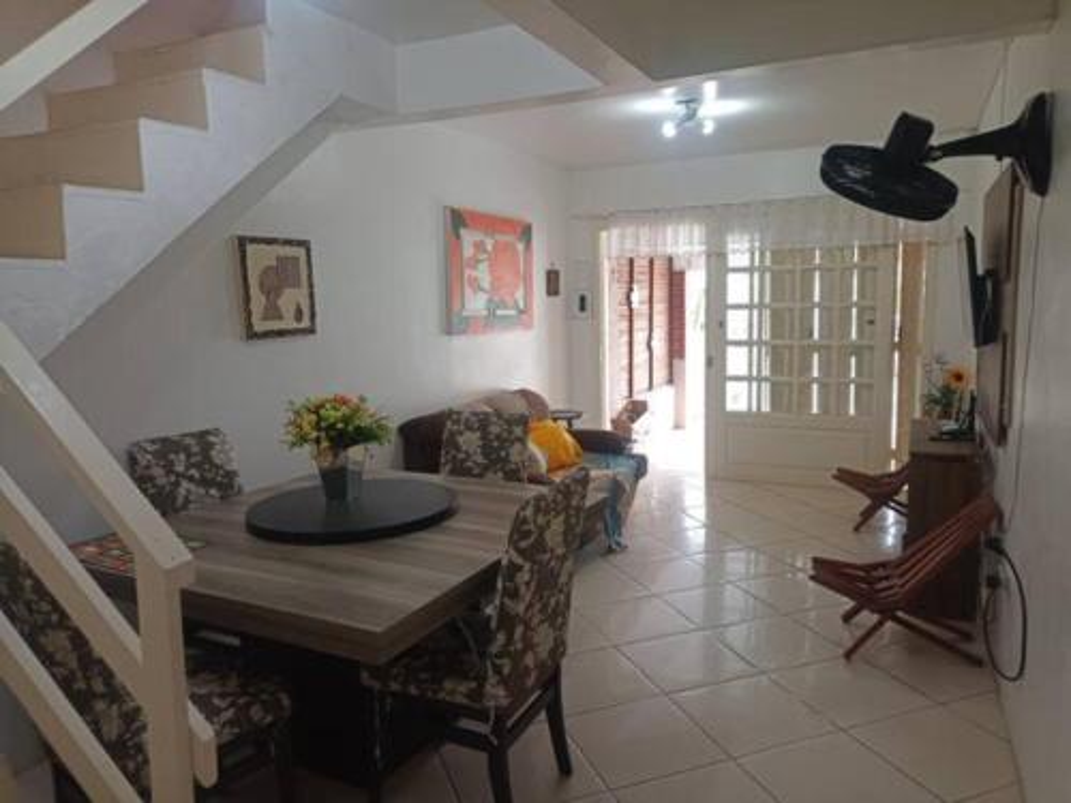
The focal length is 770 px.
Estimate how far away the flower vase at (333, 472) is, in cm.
263.3
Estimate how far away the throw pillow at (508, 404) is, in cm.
512.5
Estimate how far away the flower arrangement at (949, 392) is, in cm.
430.1
